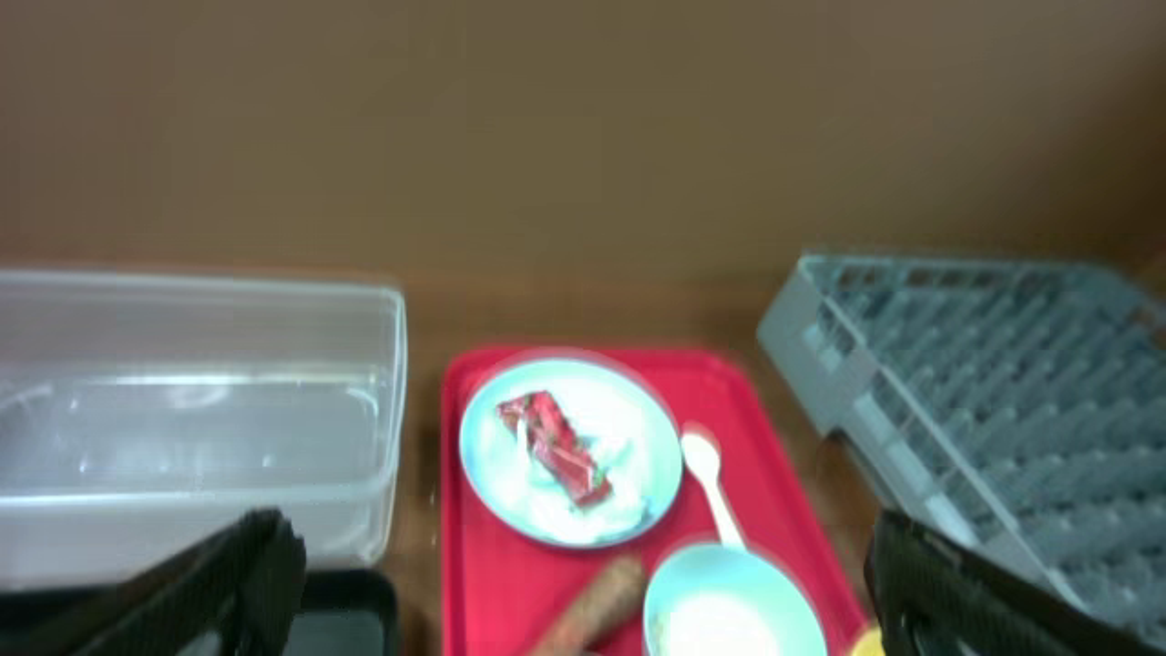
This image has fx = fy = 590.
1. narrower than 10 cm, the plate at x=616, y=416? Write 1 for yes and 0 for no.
0
